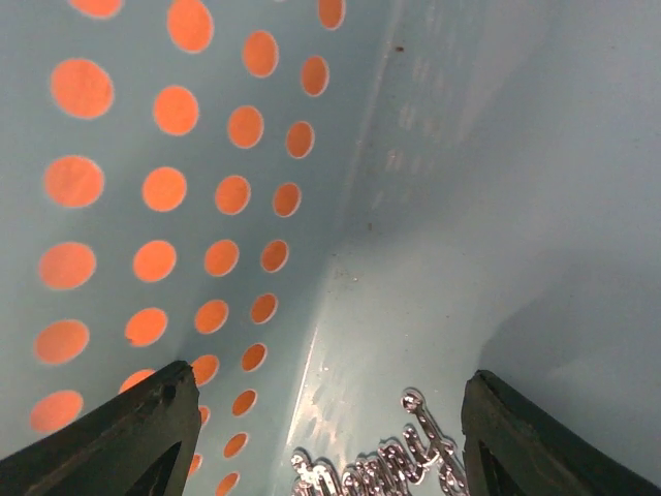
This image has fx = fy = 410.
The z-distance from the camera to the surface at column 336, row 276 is twelve centimetres.
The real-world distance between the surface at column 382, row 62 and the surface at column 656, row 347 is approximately nine centimetres.
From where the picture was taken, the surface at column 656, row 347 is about seven centimetres away.
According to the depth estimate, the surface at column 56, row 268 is seven centimetres from the camera.
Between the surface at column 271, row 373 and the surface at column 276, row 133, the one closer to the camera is the surface at column 276, row 133.
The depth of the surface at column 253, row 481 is thirteen centimetres.
